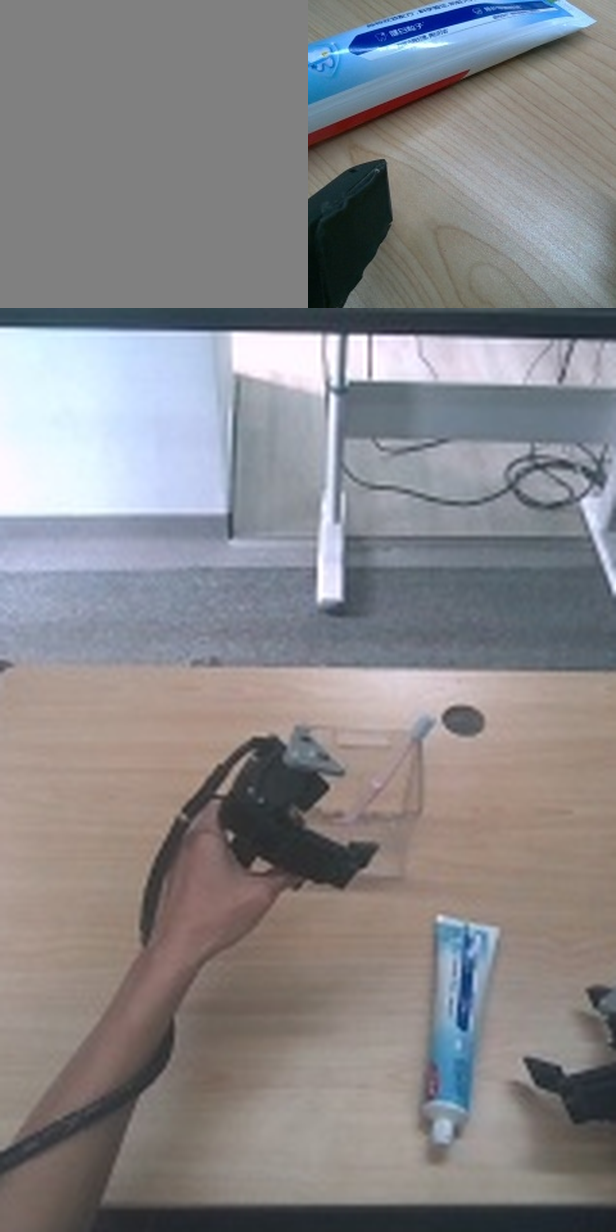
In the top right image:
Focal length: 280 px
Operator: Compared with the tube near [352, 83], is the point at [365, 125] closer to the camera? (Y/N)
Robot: N
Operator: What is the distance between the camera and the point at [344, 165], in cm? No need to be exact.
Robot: 13 centimeters or so.
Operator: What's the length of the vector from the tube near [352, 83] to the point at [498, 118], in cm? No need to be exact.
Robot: ~6 centimeters
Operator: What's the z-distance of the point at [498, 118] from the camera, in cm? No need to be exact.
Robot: Close to 13 centimeters.
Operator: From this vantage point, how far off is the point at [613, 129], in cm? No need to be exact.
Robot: The point at [613, 129] sits about 12 centimeters away.
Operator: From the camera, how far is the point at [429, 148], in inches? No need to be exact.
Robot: The camera is 5 inches from the point at [429, 148].
